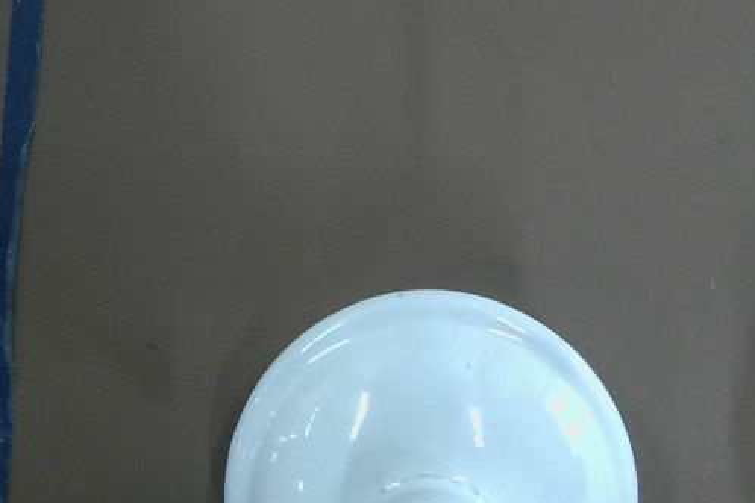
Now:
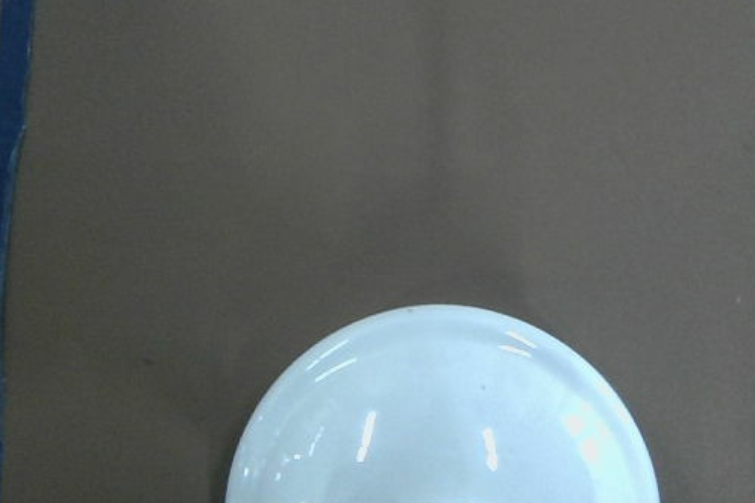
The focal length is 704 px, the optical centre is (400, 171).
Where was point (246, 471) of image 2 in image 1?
[244, 452]
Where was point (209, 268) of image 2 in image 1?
[210, 257]
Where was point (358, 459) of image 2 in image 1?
[351, 437]
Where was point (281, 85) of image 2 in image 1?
[278, 83]
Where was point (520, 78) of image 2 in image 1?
[505, 75]
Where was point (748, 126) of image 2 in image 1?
[721, 121]
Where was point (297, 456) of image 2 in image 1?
[293, 436]
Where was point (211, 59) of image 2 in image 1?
[211, 59]
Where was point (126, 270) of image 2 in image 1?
[131, 259]
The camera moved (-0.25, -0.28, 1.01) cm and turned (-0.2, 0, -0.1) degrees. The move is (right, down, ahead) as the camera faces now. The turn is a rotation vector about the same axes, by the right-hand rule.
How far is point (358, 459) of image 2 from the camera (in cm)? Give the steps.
Match in image 1: (351, 437)
Lens distortion: small
Without the rotation = (351, 437) rotated by (0.2, 0, 0.1) degrees = (351, 434)
Shift in y = 434 - 459 = -25 px
Pixels from centre = 434 - 171 = 263 px
Depth = (focal length × move down - pixels from centre × move ahead) / shift = (704 × (-0.28) - 263 × 1.01) / (-25) = (-197.12 - 265.63) / (-25) = -462.75 / (-25) = 18.5 cm
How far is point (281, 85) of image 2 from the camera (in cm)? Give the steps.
Match in image 1: (278, 83)
Lens distortion: small
Without the rotation = (278, 83) rotated by (0.2, 0, 0.1) degrees = (278, 80)
Shift in y = 80 - 85 = -5 px, too small to triangulate
Estimated depth ≈ 19.1 cm
